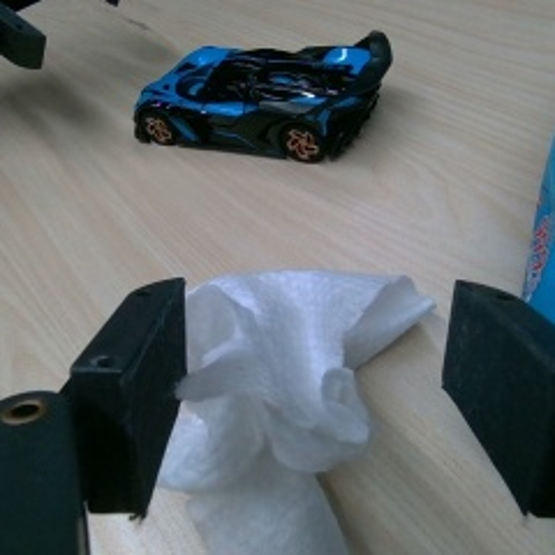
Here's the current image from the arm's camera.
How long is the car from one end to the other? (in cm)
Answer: 13.1 cm
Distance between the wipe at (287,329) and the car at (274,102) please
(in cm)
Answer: 14.4 cm
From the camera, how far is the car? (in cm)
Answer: 24.1 cm
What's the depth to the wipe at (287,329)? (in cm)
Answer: 13.6 cm
